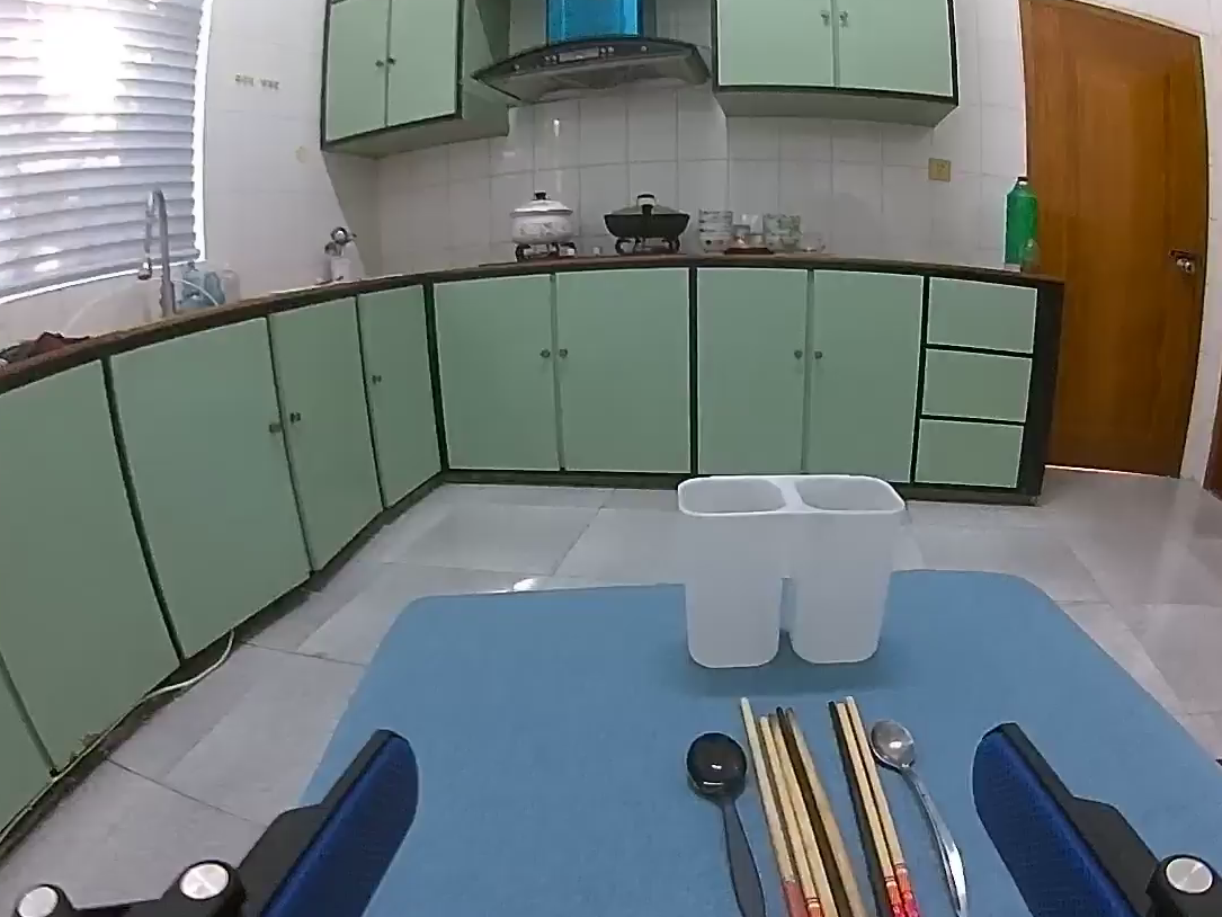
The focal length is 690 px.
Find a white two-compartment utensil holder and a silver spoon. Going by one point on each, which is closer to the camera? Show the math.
White two-compartment utensil holder: at (817, 536), depth ≈ 44.3 cm
Silver spoon: at (892, 745), depth ≈ 37.3 cm
Depths: 37.3 < 44.3
Closer: silver spoon
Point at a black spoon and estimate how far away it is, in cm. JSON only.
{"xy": [716, 760], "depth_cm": 36.4}
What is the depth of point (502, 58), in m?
2.16
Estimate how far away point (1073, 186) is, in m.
2.13
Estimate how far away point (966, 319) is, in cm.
194.2
